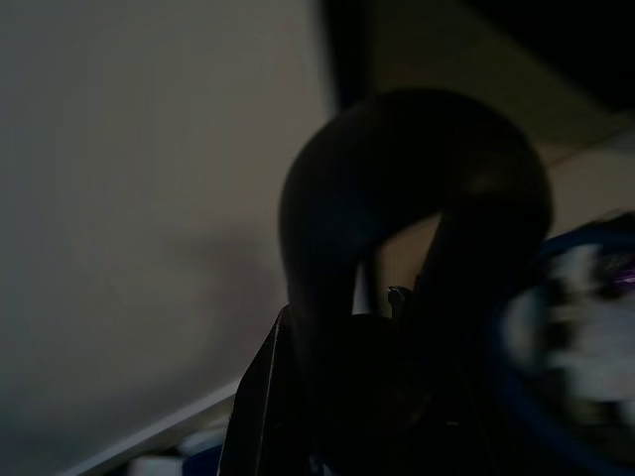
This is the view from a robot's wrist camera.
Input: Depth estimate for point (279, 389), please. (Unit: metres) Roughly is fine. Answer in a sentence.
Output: Measured from the camera, point (279, 389) is 0.07 m away.
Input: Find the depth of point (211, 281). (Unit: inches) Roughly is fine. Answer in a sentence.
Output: Along the camera's viewing axis, point (211, 281) is 19 in out.
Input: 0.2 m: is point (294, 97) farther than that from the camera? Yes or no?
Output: Yes.
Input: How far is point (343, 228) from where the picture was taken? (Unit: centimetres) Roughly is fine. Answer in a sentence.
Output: The z-distance from the camera to point (343, 228) is 4 cm.
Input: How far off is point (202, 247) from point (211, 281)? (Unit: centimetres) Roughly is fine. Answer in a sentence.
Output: The distance from point (211, 281) to point (202, 247) is 6 cm.
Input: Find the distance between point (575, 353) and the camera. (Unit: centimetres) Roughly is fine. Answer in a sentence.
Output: Point (575, 353) is at a depth of 49 cm.
